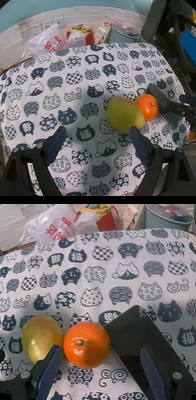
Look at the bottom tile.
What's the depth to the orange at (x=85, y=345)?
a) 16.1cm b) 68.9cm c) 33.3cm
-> a
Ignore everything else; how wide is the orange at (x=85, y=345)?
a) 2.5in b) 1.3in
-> a
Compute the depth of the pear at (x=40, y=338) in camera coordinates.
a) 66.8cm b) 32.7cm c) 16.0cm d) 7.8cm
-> c
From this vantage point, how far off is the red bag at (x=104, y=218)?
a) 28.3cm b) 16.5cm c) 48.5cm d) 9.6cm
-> c
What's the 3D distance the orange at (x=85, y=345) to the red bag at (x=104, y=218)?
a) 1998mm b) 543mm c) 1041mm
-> b
